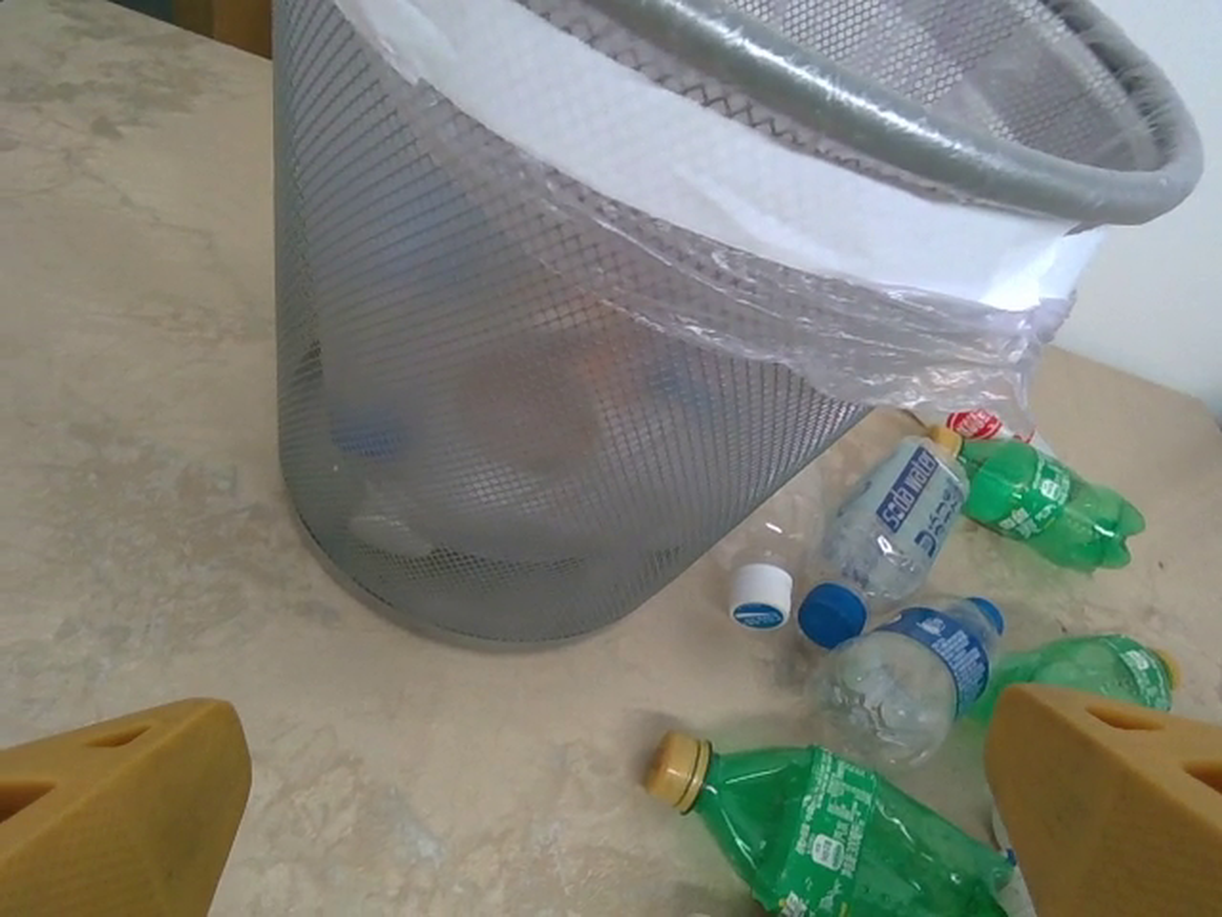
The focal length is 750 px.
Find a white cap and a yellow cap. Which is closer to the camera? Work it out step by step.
White cap: at (760, 591), depth ≈ 36.4 cm
Yellow cap: at (680, 759), depth ≈ 31.4 cm
Compare the depths: 31.4 < 36.4
Closer: yellow cap
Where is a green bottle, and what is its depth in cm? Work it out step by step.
Pixel: (1028, 497)
Opposite edges: (1008, 536), (1050, 457)
Span in pixels = √((1050 − 1008)² + (536 − 457)²) = 89 px
Actual span ≈ 6.0 cm
Distance from the camera = focal length × actual span ÷ span in pixels = 750 × 6.0 ÷ 89 = 50.6 cm
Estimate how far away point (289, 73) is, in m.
0.185
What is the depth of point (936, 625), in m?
0.375
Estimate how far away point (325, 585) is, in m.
0.328
